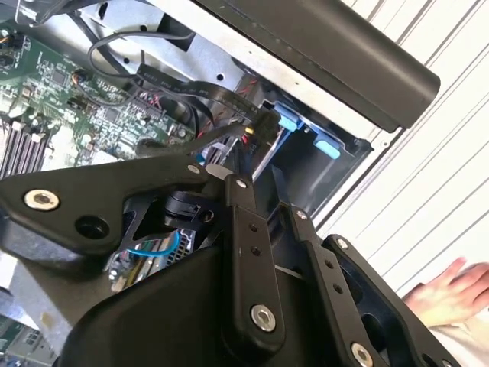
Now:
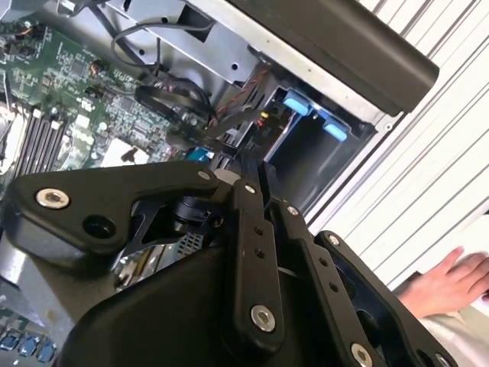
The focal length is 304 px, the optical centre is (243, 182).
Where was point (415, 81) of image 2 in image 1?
[414, 94]
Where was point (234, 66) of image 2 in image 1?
[220, 77]
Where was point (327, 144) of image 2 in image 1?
[319, 161]
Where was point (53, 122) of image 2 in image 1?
[34, 135]
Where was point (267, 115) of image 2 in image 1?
[252, 131]
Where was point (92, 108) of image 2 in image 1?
[76, 119]
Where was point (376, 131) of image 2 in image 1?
[372, 149]
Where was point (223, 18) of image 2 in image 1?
[203, 28]
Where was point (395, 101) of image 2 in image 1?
[392, 116]
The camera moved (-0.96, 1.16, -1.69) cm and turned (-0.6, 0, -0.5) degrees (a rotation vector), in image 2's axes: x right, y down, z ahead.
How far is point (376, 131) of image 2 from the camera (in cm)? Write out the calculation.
In image 1: (372, 149)
Lens distortion: small
With the camera's turn undone = (372, 149) rotated by (0.6, 0, 0.5) degrees = (372, 147)
Parallax in y = 147 - 131 = 16 px
Pixels from centre = 147 - 182 = -35 px
Depth = (focal length × move down - pixels from centre × move ahead) / parallax = (304 × 1.16 - (-35) × (-1.69)) / 16 = (352.64 - 59.15) / 16 = 293.49 / 16 = 18.3 cm
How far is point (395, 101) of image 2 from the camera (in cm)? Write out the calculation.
In image 1: (392, 116)
Lens distortion: small
With the camera's turn undone = (392, 116) rotated by (0.6, 0, 0.5) degrees = (393, 114)
Parallax in y = 114 - 101 = 13 px
Pixels from centre = 114 - 182 = -68 px
Depth = (focal length × move down - pixels from centre × move ahead) / parallax = (304 × 1.16 - (-68) × (-1.69)) / 13 = (352.64 - 114.92) / 13 = 237.72 / 13 = 18.3 cm
